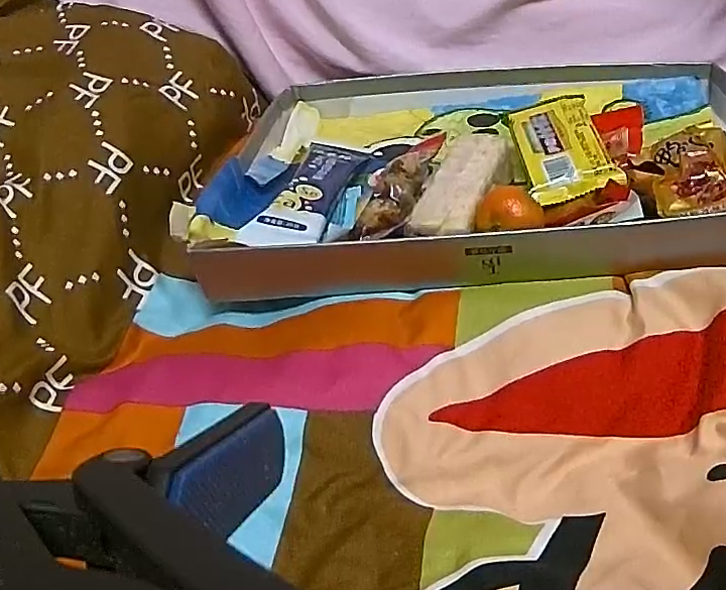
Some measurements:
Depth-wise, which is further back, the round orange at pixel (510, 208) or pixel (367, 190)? pixel (367, 190)
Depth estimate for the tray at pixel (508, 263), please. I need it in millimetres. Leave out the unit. 379
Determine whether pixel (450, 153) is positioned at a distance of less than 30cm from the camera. No
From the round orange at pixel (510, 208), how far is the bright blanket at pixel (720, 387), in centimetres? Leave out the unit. 14.3
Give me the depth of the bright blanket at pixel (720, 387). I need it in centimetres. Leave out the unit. 30.6
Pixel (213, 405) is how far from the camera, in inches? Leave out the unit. 13.9
